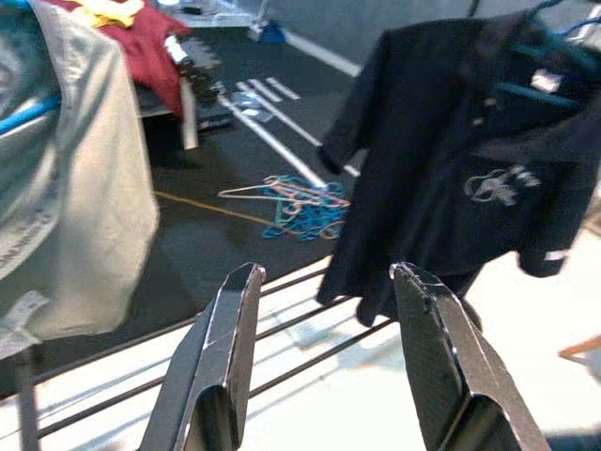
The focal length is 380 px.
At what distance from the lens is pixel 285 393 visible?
895mm

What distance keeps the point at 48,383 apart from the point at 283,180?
3.247ft

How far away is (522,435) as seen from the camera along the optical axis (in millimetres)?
67

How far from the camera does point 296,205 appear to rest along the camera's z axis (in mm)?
1416

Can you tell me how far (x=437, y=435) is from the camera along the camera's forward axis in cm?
8.7

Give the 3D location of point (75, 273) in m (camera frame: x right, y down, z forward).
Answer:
(-0.200, 0.042, 0.335)

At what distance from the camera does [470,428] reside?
2.82 inches

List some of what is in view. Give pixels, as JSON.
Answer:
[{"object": "black shirt", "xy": [450, 160]}]

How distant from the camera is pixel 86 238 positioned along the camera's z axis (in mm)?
327

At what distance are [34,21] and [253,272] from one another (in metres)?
0.281

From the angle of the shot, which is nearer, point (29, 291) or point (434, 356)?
point (434, 356)

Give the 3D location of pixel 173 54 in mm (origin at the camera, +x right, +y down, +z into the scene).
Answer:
(-411, -539, 1198)

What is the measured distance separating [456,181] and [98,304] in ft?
1.644

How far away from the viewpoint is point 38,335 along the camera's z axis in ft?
1.114

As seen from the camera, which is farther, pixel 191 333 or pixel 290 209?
pixel 290 209

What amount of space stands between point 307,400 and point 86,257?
2.292 ft

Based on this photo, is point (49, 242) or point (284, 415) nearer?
point (49, 242)

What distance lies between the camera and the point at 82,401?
80.9cm
